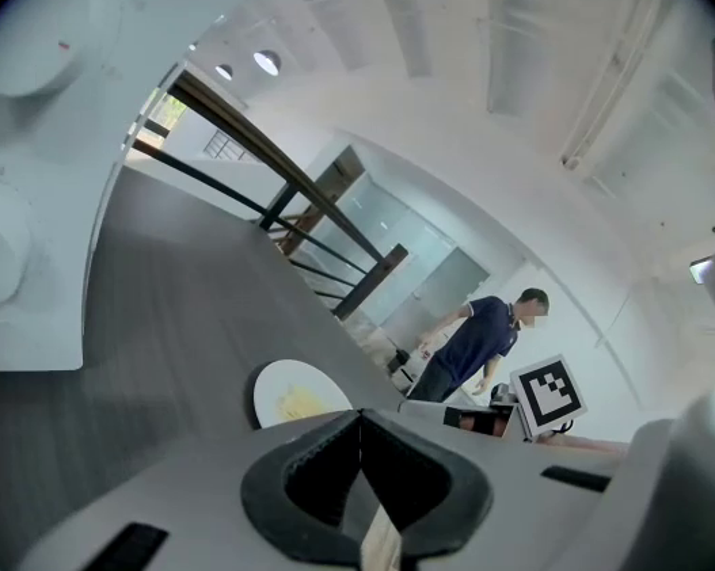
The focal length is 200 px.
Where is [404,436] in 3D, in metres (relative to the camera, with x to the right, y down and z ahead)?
(0.020, 0.062, 0.071)

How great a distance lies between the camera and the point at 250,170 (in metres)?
2.089

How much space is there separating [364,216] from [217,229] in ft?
15.373

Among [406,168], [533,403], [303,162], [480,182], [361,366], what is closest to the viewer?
[533,403]

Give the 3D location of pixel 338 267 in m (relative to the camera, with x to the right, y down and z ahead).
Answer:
(-0.444, -0.417, 4.805)

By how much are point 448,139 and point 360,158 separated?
239.6cm

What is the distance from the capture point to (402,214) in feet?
14.849

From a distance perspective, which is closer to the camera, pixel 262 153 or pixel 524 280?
pixel 262 153

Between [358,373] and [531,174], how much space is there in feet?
9.768

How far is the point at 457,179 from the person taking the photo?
7.367 feet

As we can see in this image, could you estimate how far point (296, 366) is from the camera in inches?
10.93

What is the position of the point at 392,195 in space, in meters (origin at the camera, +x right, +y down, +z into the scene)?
(0.819, -2.125, 4.675)

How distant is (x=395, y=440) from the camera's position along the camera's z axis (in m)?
0.071

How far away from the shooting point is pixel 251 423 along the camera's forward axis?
6.60 inches

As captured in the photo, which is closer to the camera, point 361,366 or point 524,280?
point 361,366

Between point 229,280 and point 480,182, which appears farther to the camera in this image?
point 480,182

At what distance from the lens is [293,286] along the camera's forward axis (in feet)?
1.787

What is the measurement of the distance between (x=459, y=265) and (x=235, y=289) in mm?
4253

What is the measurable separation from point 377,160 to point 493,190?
2.616m

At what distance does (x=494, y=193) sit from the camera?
6.730 ft

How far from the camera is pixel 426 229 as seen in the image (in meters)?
4.276

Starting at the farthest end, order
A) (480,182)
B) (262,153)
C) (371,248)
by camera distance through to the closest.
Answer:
1. (480,182)
2. (371,248)
3. (262,153)

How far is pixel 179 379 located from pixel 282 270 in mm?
454
